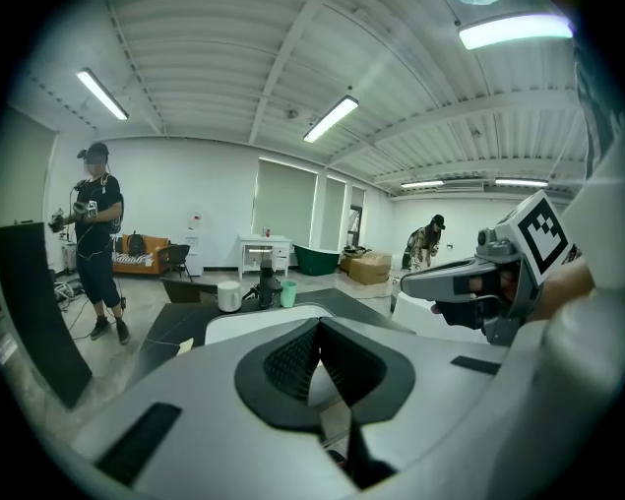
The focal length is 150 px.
Prompt: Estimate the true distance between the spot at pixel <359, 260> and the cup located at <286, 294>.
Response: approximately 2.94 metres

Prompt: Estimate the true distance between the spot at pixel <218, 124> and the spot at pixel <361, 175>.
Response: approximately 3.74 metres

Prompt: Estimate the true distance between the spot at pixel <302, 183> and the spot at pixel <372, 260>.
Response: approximately 2.52 metres

Prompt: Estimate the true distance between the spot at pixel <365, 272> and the spot at pixel <211, 204>.
Response: approximately 3.45 metres

